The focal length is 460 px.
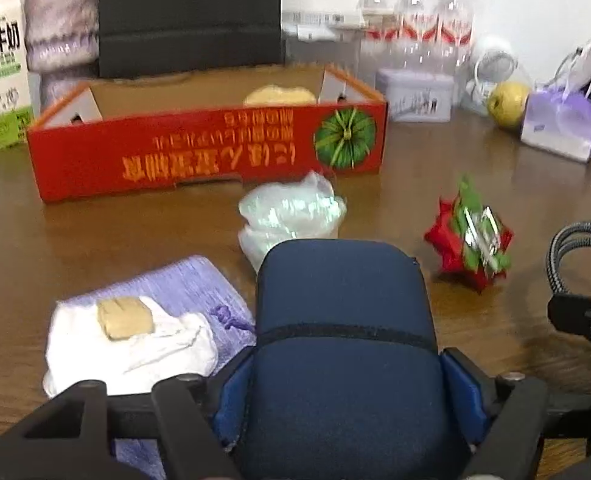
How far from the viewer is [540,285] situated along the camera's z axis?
10.48 inches

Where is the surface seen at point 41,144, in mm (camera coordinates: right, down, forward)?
(-225, -82, 346)

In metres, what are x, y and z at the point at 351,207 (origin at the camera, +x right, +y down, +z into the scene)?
(0.045, -0.027, 0.365)

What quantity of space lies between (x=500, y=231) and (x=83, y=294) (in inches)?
10.42

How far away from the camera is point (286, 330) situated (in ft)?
0.48

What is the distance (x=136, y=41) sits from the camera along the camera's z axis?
1.811 feet

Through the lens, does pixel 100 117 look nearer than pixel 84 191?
No

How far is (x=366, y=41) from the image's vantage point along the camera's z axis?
0.63m

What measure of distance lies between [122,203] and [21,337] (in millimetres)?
171

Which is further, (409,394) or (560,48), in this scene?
(560,48)

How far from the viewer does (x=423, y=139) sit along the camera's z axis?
20.71 inches

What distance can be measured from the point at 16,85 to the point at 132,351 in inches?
21.41

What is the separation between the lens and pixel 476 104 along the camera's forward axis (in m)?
0.68

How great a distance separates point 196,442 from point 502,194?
38.7 cm

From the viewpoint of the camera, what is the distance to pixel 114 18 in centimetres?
53.3

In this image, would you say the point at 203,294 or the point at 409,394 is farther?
the point at 203,294

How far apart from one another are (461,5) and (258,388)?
0.70 meters

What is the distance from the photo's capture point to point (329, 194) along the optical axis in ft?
0.82

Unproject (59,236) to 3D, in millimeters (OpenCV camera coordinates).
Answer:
(-188, -3, 326)

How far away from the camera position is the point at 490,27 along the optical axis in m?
0.67

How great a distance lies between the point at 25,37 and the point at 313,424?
65.9cm

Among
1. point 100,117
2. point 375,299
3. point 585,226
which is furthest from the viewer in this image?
point 100,117

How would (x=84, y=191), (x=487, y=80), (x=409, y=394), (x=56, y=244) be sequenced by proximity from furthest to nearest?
(x=487, y=80), (x=84, y=191), (x=56, y=244), (x=409, y=394)
